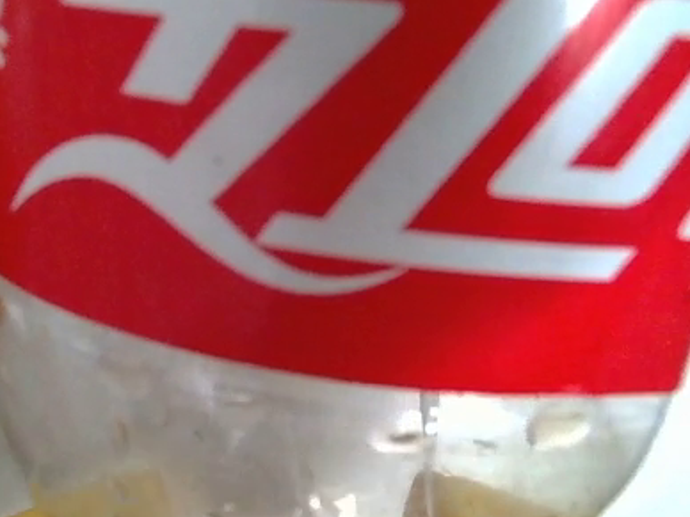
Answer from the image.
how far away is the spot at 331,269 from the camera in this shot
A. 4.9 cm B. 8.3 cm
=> A
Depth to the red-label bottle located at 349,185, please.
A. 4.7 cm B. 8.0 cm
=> A
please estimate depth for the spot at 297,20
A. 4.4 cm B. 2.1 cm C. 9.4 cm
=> A
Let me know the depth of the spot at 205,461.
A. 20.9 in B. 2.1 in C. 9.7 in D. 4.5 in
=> B
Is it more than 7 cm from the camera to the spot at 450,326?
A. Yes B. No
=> B
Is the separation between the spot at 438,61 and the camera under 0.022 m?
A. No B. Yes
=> A
